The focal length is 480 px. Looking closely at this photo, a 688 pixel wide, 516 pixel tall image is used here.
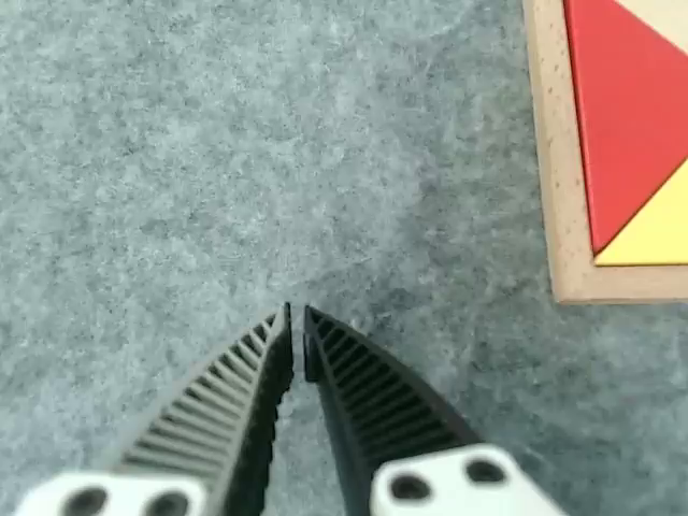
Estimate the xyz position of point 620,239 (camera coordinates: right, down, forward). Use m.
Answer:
(0.080, -0.006, 0.140)

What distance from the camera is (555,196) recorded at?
0.470 ft

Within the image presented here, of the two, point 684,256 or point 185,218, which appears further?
point 185,218

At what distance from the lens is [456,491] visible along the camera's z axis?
2.72 inches

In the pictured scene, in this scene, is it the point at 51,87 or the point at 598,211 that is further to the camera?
the point at 51,87

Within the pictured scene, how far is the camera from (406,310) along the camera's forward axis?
0.482ft

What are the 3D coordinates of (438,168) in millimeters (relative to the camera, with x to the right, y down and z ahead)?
(30, -29, 152)

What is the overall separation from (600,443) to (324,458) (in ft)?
0.254

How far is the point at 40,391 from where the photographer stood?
155 mm

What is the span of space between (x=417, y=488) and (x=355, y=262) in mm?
86

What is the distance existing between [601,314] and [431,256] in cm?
5.1

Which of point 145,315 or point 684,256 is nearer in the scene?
point 684,256

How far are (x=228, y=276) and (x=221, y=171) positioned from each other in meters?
0.036

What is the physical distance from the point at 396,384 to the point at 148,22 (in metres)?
0.155

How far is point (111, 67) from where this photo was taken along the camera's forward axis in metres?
0.173

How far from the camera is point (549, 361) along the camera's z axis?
0.140m

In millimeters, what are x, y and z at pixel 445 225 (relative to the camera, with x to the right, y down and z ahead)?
(31, -11, 149)

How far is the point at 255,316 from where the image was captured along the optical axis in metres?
0.151

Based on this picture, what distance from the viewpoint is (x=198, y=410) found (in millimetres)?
92

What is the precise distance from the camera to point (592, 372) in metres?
0.138

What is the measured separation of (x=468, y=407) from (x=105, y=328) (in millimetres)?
115
